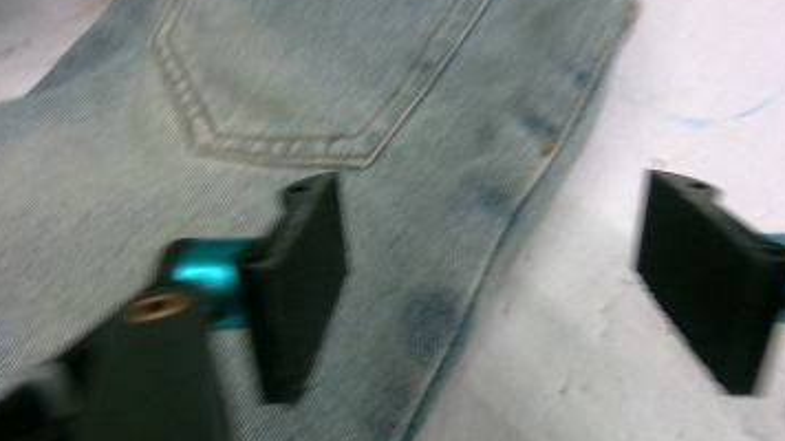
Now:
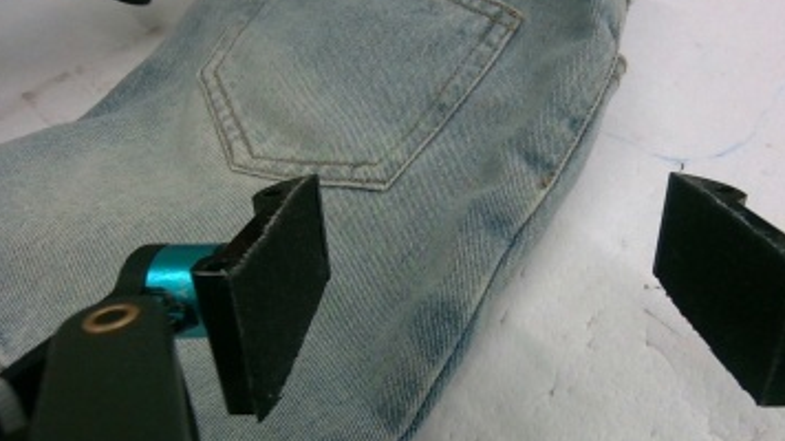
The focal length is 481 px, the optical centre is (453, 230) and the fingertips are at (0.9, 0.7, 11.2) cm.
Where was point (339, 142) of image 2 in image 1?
[312, 113]
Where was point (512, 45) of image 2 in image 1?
out of view
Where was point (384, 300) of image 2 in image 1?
[372, 293]
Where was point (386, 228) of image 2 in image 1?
[371, 209]
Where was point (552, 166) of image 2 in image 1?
[555, 130]
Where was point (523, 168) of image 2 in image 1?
[522, 134]
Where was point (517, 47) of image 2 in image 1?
out of view
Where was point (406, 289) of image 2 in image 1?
[395, 279]
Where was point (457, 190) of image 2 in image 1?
[448, 162]
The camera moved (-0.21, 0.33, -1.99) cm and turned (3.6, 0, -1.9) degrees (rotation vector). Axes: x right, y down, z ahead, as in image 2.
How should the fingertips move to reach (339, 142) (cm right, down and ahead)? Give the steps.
Match in image 1: (312, 113)
Lens distortion: small
Corrected for the turn = (312, 113) rotated by (-3.6, 0, 1.9) degrees = (317, 140)
Parallax in x = 317 − 339 = -22 px
Pixels from centre = 317 − 453 = -136 px
Depth = (focal length × move right − pixels from centre × move ahead) ÷ parallax = (481 × (-0.21) − (-136) × (-1.99)) ÷ (-22) = (-101.01 − 270.64) ÷ (-22) = -371.65 ÷ (-22) = 16.9 cm
Right of the camera = (x − centre x) × depth ÷ focal length = (339 − 453) × 16.9 ÷ 481 = -4.0 cm
Down from the camera = (y − centre y) × depth ÷ focal length = (142 − 230) × 16.9 ÷ 481 = -3.1 cm
Offset = (right, down, depth) − fingertips = (-4.0, -3.1, 16.9) − (0.9, 0.7, 11.2) = (-4.9, -3.8, 5.7) cm
If I closed now, would that point be between the fingertips? no
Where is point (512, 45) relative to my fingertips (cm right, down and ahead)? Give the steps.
Match in image 1: out of view, so can't triangulate
Depth ≈ 18.2 cm
Right of the camera = (x − centre x) × depth ÷ focal length = (512 − 453) × 18.2 ÷ 481 = 2.2 cm
Down from the camera = (y − centre y) × depth ÷ focal length = (45 − 230) × 18.2 ÷ 481 = -7.0 cm
Offset = (right, down, depth) − fingertips = (2.2, -7.0, 18.2) − (0.9, 0.7, 11.2) = (1.3, -7.7, 7.0) cm
If I closed now, would that point be between the fingertips? no
